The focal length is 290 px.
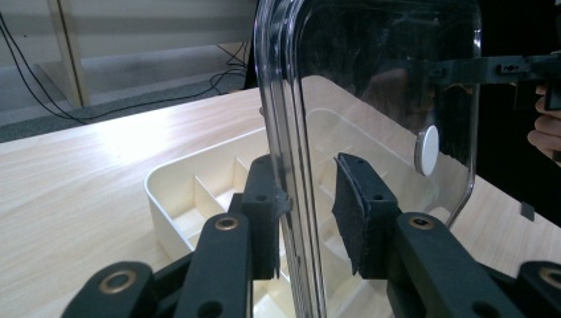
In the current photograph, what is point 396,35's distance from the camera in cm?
20.2

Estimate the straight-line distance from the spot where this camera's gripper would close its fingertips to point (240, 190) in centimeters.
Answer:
25.8

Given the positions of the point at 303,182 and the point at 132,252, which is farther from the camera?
the point at 132,252

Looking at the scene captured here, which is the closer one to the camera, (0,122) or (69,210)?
(69,210)

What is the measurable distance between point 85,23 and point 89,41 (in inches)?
3.16

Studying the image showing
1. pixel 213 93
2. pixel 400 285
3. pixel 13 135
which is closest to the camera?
pixel 400 285

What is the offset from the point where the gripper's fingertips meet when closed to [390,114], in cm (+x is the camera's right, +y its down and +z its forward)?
(7.2, -4.1, 9.9)

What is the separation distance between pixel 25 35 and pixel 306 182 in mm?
1475

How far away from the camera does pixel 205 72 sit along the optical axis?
1.977 meters

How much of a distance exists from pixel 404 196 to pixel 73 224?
31.5cm

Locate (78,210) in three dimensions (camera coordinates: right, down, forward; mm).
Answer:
(-214, 54, 302)

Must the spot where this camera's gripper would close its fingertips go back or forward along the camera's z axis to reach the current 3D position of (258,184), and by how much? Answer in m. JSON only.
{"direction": "back", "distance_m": 0.028}

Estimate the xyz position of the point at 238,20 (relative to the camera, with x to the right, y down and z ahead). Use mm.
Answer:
(-262, -865, 1786)

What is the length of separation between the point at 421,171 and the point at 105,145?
0.379 metres

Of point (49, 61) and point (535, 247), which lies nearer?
point (535, 247)

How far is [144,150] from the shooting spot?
1.275 feet

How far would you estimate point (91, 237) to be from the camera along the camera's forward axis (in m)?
0.283

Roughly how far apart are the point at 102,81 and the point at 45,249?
5.152ft

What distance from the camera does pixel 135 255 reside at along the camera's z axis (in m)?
0.281

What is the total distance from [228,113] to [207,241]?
1.499 ft

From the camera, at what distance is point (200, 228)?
321 mm

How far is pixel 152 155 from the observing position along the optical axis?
385 millimetres

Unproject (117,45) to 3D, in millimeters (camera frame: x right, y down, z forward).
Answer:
(-777, -539, 1354)

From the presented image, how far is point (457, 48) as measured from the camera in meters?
0.273

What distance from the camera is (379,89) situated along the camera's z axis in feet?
0.641

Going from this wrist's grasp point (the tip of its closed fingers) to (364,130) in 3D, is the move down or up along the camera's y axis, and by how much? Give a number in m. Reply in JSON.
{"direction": "up", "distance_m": 0.026}

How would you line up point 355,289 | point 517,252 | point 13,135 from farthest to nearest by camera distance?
point 13,135
point 517,252
point 355,289
